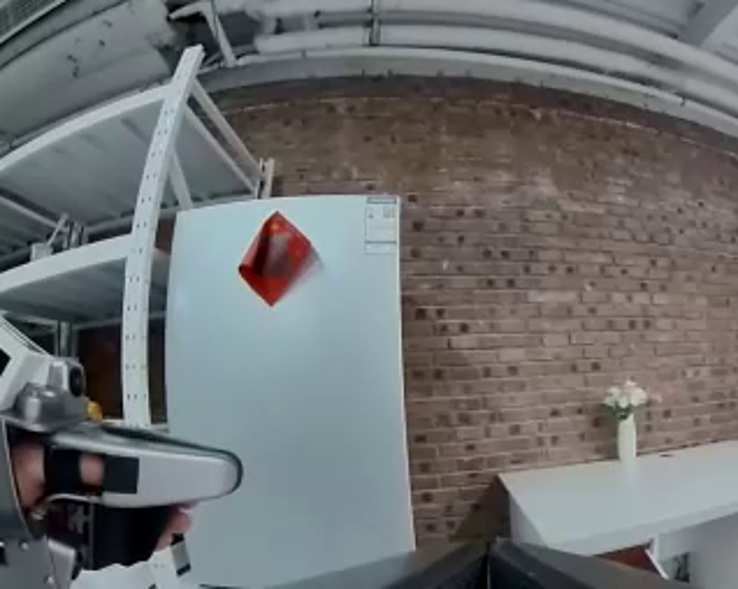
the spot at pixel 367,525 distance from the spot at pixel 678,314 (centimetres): 152.8
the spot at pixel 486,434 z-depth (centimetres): 118.0
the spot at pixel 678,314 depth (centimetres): 116.4
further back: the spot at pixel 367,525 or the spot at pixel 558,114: spot at pixel 558,114
